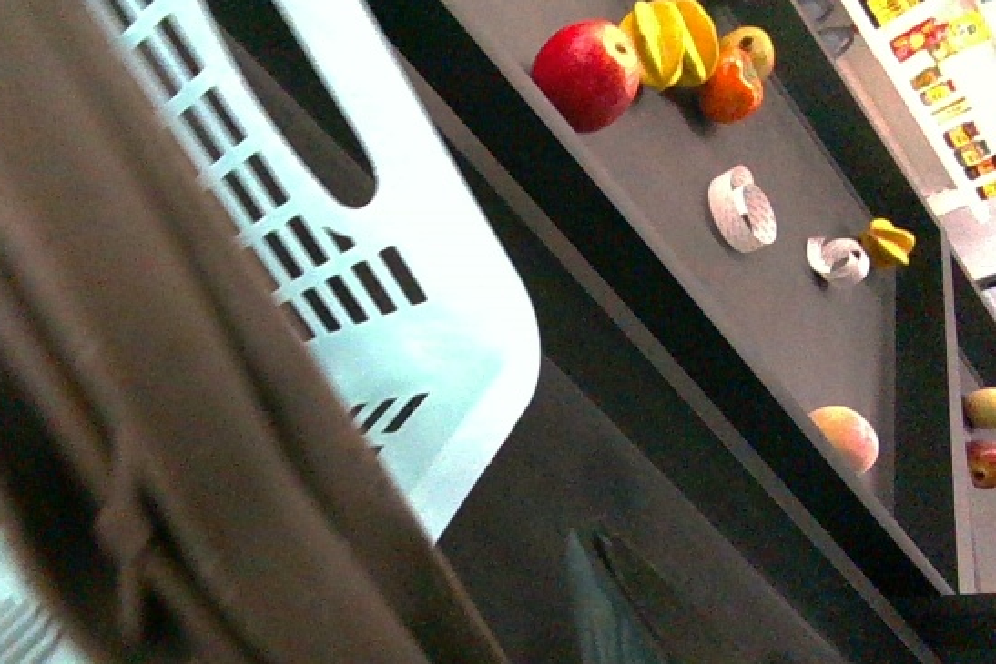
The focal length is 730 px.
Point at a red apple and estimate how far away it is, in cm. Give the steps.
Position in the image: (585, 70)
Endpoints: (557, 31), (624, 110)
Apparent span = √((624 - 557)² + (110 - 31)²) = 104 px
Actual span ≈ 9.3 cm
Distance from the camera = focal length · actual span / apparent span = 730 · 9.3 / 104 = 65.3 cm
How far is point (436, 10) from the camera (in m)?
0.505
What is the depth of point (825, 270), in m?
1.016
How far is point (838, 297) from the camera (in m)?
1.050
